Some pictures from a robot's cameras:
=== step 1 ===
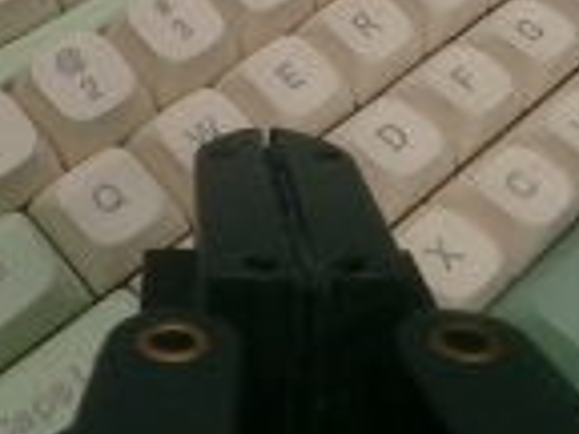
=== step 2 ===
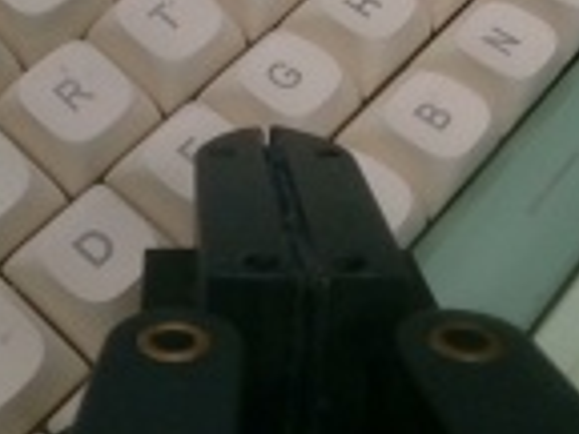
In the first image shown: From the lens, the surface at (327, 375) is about 7.7 cm away.
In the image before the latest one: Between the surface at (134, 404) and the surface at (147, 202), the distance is 6.7 cm.
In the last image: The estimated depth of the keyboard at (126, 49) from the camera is 12.3 cm.
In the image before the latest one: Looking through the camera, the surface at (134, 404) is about 6.4 cm away.
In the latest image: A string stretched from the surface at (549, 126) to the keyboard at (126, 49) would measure 6.1 cm.
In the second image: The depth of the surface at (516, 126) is 13.8 cm.
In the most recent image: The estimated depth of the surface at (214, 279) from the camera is 7.4 cm.
